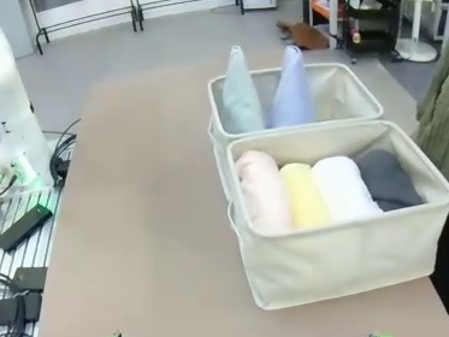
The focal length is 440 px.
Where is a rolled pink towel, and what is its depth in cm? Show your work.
Pixel: (261, 190)
Edges: (242, 198), (284, 187)
Apparent size = sqrt((284 - 242)^2 + (198 - 187)^2) = 43 px
True size: about 6.5 cm
Distance = focal length * true size / apparent size = 440 * 6.5 / 43 = 66.5 cm
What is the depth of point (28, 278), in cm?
85.9
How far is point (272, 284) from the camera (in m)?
0.57
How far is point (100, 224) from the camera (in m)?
0.76
